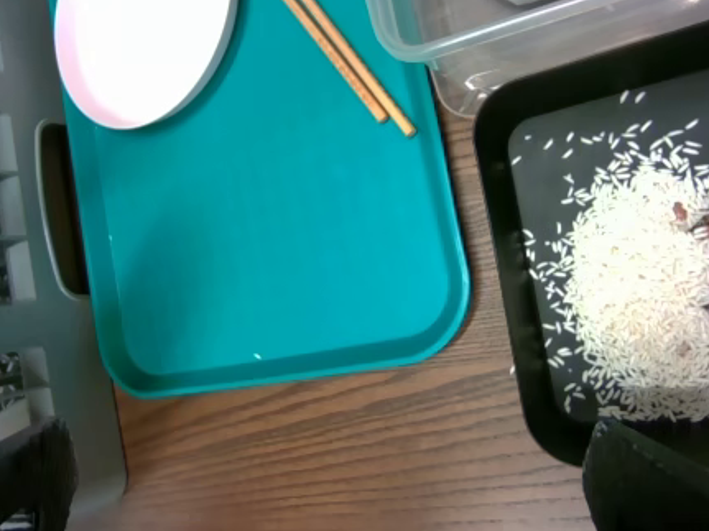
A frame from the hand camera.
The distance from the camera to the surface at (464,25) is 12.0 in.
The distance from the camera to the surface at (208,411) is 15.8 in.
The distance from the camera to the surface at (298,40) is 13.9 in.
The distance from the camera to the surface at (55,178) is 17.0 in.
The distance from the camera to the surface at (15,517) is 3.0 in.
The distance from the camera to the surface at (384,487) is 13.5 in.
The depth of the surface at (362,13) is 13.1 in.
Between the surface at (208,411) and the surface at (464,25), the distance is 12.5 in.
